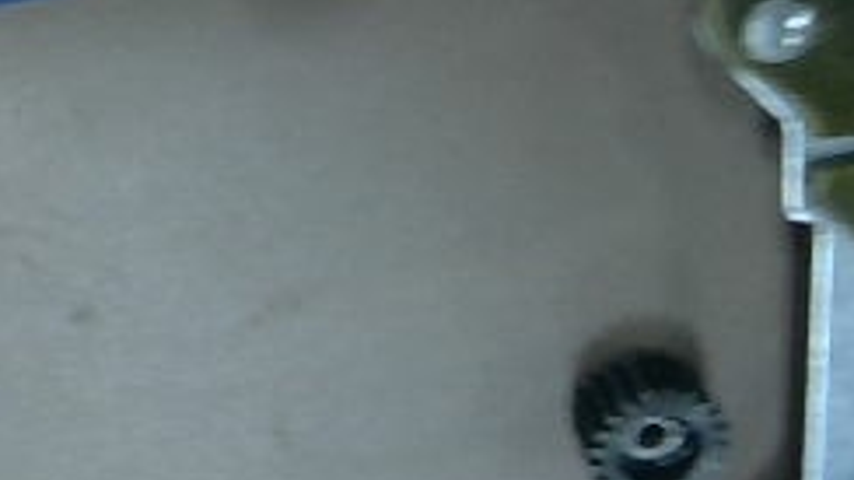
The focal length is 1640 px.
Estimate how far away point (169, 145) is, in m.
0.202
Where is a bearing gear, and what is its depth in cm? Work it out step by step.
Location: (649, 429)
Opposite edges: (584, 457), (706, 396)
Size in the image = sqrt((706 - 584)^2 + (457 - 396)^2) = 136 px
True size ≈ 1.8 cm
Distance = focal length * true size / size in the image = 1640 * 1.8 / 136 = 21.7 cm
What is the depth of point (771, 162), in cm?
21.0
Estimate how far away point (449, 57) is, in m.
0.200
